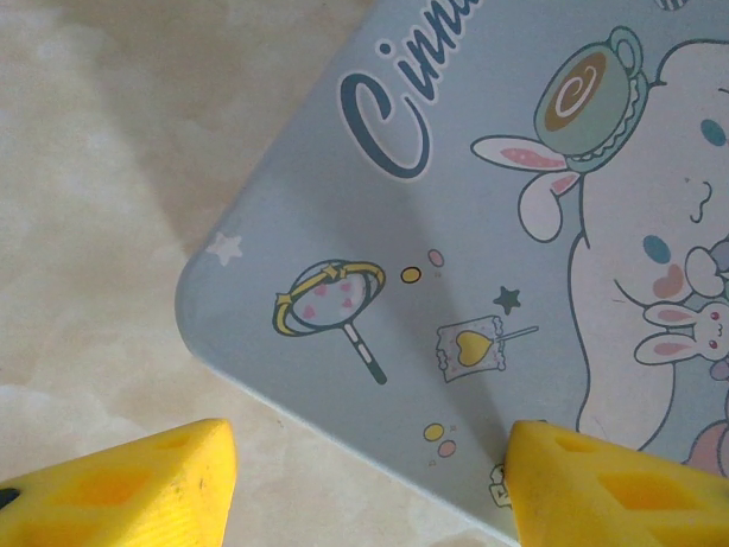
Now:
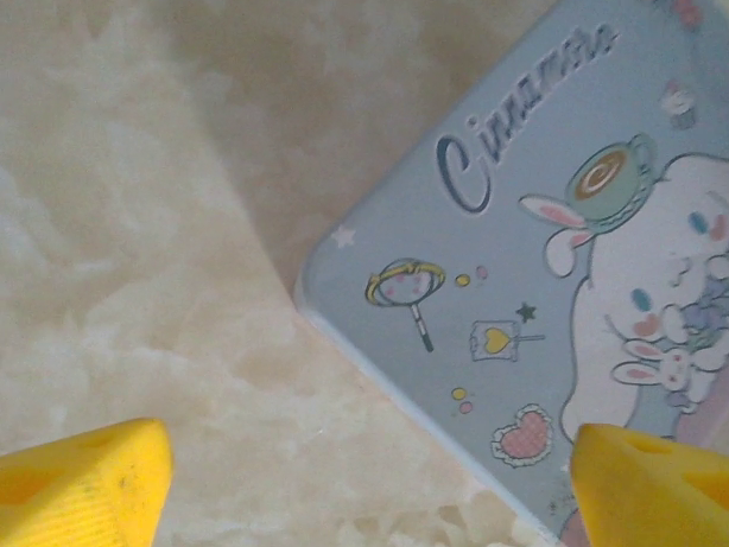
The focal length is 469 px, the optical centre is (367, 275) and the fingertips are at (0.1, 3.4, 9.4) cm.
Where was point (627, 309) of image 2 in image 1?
[640, 265]
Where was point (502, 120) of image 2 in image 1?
[427, 39]
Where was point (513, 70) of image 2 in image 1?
out of view
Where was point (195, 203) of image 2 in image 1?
[55, 196]
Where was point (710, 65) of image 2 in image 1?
out of view
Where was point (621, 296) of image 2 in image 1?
[630, 249]
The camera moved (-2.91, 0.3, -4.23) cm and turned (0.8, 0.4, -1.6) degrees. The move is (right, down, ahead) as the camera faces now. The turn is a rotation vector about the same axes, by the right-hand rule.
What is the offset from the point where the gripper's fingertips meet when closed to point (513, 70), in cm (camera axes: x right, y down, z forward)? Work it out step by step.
In image 1: out of view, so can't triangulate
Estimated depth: about 14.0 cm
Right of the camera = (x - centre x) * depth / focal length = (513 - 367) * 14.0 / 469 = 4.4 cm
Down from the camera = (y - centre y) * depth / focal length = (70 - 275) * 14.0 / 469 = -6.1 cm
Offset = (right, down, depth) - fingertips = (4.4, -6.1, 14.0) - (0.1, 3.4, 9.4) = (4.3, -9.5, 4.6) cm
Would the fingertips close on that exact spot? no
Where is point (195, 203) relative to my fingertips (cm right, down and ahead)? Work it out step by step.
In image 1: (55, 196)
Lens distortion: small
Corrected for the turn = (55, 196) rotated by (-0.8, -0.4, 1.6) degrees = (53, 194)
Shift in x = 53 - 195 = -142 px
Pixels from centre = 53 - 367 = -314 px
Depth = (focal length * move right - pixels from centre * move ahead) / shift = (469 * (-2.91) - (-314) * (-4.23)) / (-142) = (-1364.79 - 1328.22) / (-142) = -2693.01 / (-142) = 19.0 cm
Right of the camera = (x - centre x) * depth / focal length = (195 - 367) * 19.0 / 469 = -7.0 cm
Down from the camera = (y - centre y) * depth / focal length = (203 - 275) * 19.0 / 469 = -2.9 cm
Offset = (right, down, depth) - fingertips = (-7.0, -2.9, 19.0) - (0.1, 3.4, 9.4) = (-7.1, -6.3, 9.6) cm
Would the fingertips close on that exact spot? no
